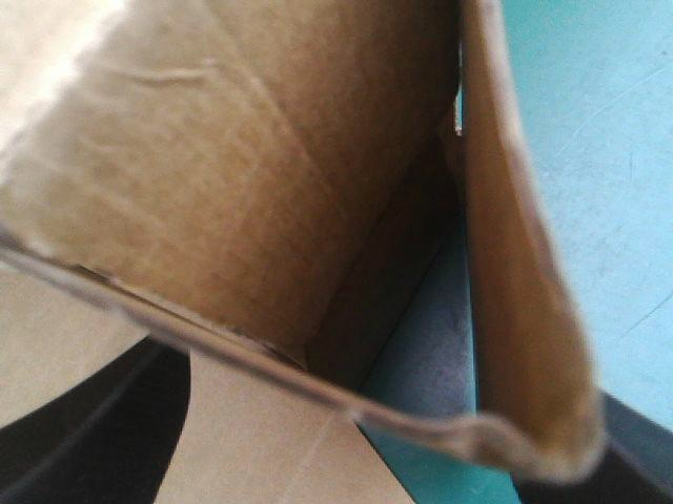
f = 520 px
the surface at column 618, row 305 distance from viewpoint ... 8 inches.
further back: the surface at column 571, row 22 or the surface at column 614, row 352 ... The surface at column 571, row 22.
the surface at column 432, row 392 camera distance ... 8 inches.
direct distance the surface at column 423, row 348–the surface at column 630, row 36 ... 7 inches.
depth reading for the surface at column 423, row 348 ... 8 inches.
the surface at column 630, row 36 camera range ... 9 inches.
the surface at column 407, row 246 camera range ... 9 inches.
